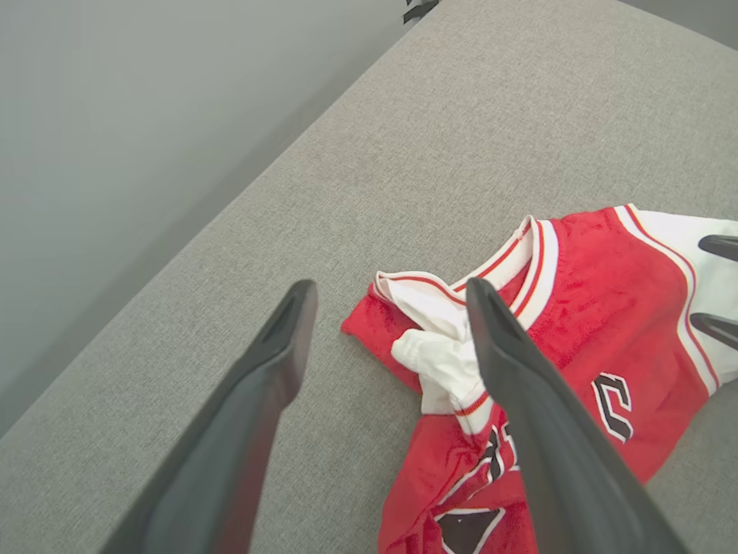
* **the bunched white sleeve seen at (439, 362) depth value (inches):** 7.7
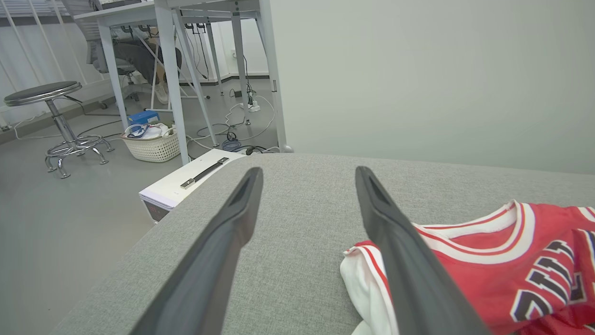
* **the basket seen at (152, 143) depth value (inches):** 47.2
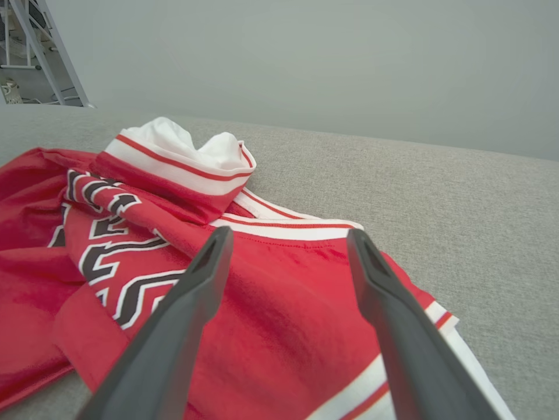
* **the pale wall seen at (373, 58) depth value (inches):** 19.2
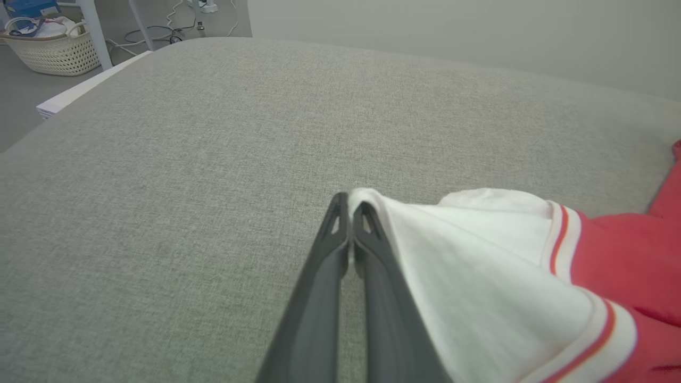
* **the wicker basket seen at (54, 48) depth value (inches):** 32.7
